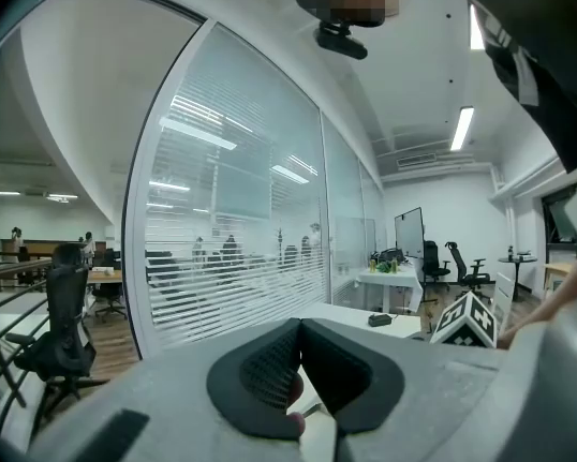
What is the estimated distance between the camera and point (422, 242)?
2.237 meters

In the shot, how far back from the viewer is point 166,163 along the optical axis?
0.460 metres

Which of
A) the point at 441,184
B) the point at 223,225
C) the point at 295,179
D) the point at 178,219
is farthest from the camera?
the point at 441,184

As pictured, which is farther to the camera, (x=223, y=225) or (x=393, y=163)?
(x=393, y=163)

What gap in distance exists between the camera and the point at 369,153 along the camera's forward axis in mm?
2798

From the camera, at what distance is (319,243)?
111.2 centimetres

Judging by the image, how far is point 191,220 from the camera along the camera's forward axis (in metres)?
0.526

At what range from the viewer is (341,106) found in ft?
5.946

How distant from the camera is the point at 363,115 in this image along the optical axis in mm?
2448

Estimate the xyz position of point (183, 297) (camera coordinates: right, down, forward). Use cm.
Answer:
(-35.4, 21.8, 47.1)

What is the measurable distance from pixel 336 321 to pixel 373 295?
1966 millimetres

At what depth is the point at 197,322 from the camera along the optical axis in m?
0.484

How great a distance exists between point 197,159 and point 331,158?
1166mm

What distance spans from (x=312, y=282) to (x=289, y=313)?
282mm

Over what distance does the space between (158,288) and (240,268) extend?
1.045ft

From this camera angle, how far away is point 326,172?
1.255 meters

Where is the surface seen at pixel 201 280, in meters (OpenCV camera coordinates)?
(-0.313, 0.172, 0.528)

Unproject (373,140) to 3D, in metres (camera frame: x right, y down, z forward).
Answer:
(1.796, -1.971, 2.991)

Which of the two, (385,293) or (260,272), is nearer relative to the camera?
(260,272)

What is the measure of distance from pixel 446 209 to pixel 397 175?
1.481m

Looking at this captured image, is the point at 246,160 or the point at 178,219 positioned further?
the point at 246,160

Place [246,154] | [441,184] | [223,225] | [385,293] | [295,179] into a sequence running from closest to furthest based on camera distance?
[223,225] < [246,154] < [295,179] < [385,293] < [441,184]

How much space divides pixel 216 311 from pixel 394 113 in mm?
3595
